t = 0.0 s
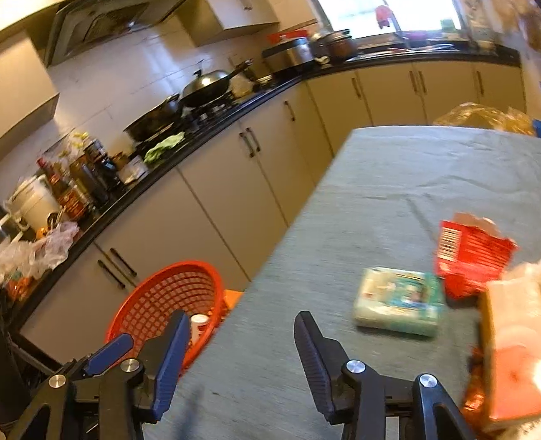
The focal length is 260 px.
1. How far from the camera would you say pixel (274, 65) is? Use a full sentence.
The range from the camera to pixel (274, 65) is 1533 millimetres.
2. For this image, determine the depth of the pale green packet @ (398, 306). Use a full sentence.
The camera sees the pale green packet @ (398, 306) at a depth of 180 millimetres.
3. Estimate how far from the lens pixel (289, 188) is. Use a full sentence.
Pixel (289, 188) appears at a camera distance of 1421 millimetres.
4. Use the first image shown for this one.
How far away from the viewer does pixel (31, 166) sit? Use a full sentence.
The picture puts pixel (31, 166) at a depth of 776 millimetres.
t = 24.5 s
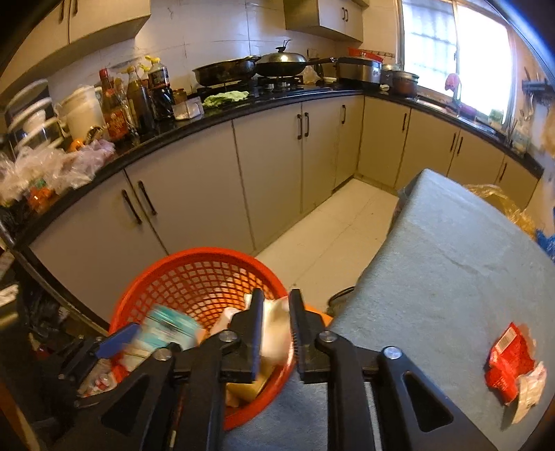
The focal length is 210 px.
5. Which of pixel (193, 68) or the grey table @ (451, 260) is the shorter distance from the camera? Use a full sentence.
Looking at pixel (193, 68) and the grey table @ (451, 260), what sits nearer the lens is the grey table @ (451, 260).
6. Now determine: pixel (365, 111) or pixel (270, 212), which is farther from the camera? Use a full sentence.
Of pixel (365, 111) and pixel (270, 212), the more distant from the viewpoint is pixel (365, 111).
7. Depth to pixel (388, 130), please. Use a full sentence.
From the lens, pixel (388, 130) is about 1222 millimetres away.
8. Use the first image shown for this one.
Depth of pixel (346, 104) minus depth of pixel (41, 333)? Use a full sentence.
The front-to-back separation from pixel (41, 333) back to pixel (346, 104) is 1024 millimetres.
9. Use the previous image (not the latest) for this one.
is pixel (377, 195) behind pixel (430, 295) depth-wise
yes
